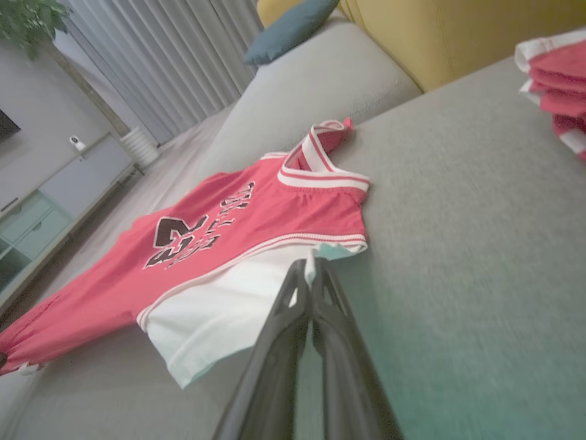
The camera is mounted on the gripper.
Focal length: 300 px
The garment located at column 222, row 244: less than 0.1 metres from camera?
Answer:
no
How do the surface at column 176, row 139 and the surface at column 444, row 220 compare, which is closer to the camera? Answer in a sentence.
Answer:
From the camera's viewpoint, the closer of the surface at column 176, row 139 and the surface at column 444, row 220 is the surface at column 444, row 220.
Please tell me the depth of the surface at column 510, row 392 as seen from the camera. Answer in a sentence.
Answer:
The distance between the camera and the surface at column 510, row 392 comes out to 0.12 metres.
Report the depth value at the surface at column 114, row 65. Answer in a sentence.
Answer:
The surface at column 114, row 65 sits 3.71 metres from the camera.
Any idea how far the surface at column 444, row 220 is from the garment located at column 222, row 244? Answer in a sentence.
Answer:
The actual distance between the surface at column 444, row 220 and the garment located at column 222, row 244 is close to 0.17 metres.
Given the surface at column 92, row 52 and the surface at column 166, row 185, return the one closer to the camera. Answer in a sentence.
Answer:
Weighing the surface at column 92, row 52 against the surface at column 166, row 185 for camera distance, the nearer is the surface at column 166, row 185.
